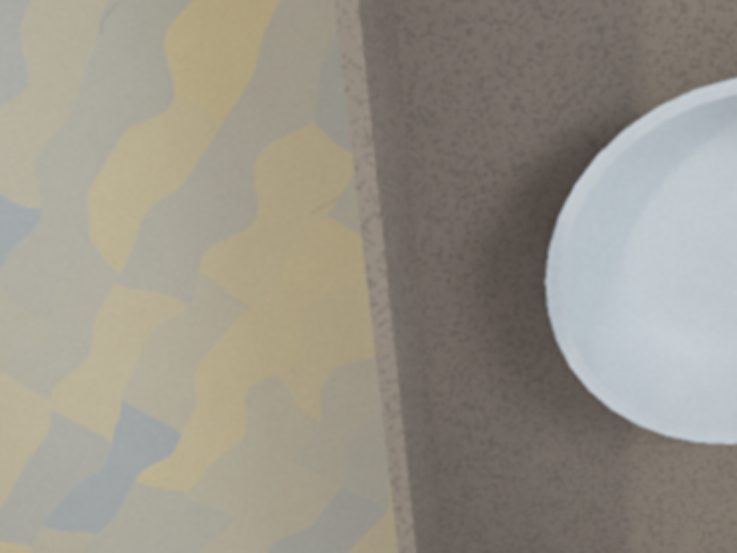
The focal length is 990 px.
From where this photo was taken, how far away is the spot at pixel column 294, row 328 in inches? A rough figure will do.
10 inches
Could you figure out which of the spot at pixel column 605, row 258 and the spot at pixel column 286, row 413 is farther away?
The spot at pixel column 286, row 413
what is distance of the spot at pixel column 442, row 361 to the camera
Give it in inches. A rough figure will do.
9 inches
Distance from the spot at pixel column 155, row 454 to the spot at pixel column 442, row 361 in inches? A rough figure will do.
3 inches
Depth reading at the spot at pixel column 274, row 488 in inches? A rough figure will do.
11 inches
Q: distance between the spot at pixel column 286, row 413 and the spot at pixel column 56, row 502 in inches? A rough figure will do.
3 inches
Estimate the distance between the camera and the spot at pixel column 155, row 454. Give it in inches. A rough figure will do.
10 inches
